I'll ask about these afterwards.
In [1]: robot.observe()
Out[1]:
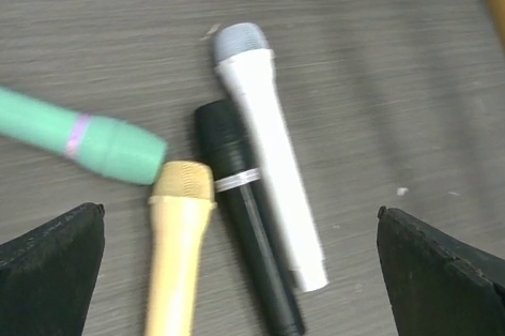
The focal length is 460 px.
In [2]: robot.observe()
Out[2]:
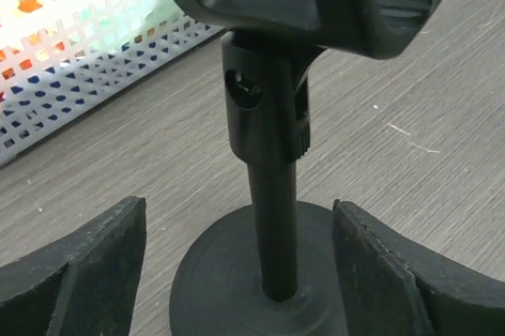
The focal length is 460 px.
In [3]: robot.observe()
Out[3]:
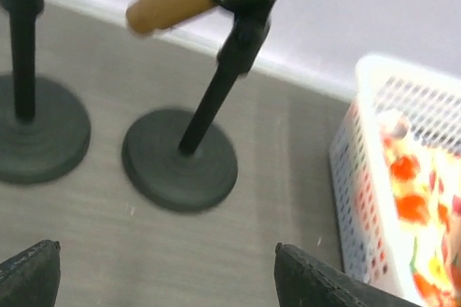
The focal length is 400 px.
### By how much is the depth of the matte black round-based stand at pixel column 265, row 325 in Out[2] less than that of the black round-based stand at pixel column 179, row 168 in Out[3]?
147 millimetres

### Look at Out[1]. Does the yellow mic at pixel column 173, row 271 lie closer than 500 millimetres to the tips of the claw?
yes

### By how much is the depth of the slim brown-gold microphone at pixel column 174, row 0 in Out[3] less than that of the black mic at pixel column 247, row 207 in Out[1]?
116 millimetres

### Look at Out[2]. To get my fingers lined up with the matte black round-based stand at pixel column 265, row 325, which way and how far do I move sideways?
right by 11 millimetres

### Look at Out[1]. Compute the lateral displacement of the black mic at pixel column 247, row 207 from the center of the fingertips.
right by 3 millimetres

